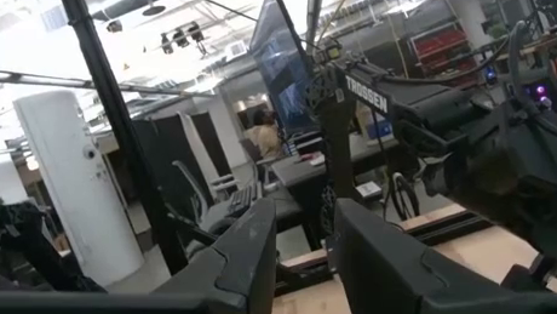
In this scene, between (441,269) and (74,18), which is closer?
(441,269)

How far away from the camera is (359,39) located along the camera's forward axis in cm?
500.0

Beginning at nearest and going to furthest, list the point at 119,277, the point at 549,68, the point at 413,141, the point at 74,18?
the point at 413,141 < the point at 74,18 < the point at 119,277 < the point at 549,68

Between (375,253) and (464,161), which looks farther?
(464,161)

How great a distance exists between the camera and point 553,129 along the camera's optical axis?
32.0 centimetres

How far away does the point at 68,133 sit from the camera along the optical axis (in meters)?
4.125

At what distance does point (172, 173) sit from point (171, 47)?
92.35 inches

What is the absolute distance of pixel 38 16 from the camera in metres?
3.884

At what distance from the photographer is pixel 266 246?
0.079 meters

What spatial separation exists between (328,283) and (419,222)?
0.253 m

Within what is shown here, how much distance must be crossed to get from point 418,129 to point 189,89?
5.051 meters

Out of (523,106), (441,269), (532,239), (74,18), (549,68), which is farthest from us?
(549,68)

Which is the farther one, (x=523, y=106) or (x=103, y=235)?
(x=103, y=235)

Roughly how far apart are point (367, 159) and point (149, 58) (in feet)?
14.634

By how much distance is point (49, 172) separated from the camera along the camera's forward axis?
400.7cm

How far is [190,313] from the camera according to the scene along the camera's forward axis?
0.036 metres

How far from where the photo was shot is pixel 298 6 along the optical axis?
4890 millimetres

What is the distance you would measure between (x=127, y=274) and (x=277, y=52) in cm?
367.7

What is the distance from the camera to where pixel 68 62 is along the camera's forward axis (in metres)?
4.352

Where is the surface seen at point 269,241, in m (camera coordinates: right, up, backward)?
(-0.002, -0.018, -0.083)

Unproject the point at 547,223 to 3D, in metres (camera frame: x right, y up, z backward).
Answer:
(0.243, -0.060, -0.362)

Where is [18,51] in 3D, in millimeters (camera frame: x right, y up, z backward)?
(-2732, 1107, -3990)

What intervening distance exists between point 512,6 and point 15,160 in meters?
6.436
